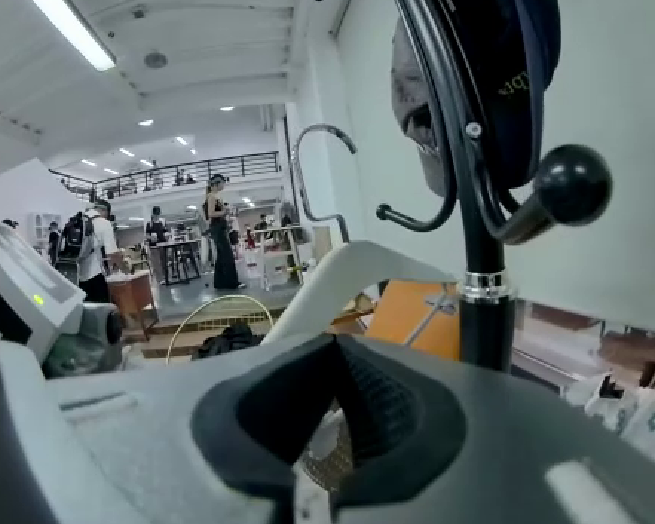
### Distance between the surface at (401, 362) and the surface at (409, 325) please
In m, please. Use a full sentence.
distance from the surface at (401, 362) to the surface at (409, 325) is roughly 0.60 metres

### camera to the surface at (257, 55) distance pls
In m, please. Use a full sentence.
In camera coordinates, the surface at (257, 55) has a depth of 1.75 metres.

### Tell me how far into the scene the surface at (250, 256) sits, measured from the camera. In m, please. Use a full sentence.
The picture puts the surface at (250, 256) at a depth of 3.49 metres.

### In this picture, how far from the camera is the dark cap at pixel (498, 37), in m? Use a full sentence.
Along the camera's viewing axis, the dark cap at pixel (498, 37) is 0.10 metres out.

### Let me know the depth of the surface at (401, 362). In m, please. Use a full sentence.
The z-distance from the camera to the surface at (401, 362) is 0.08 metres.

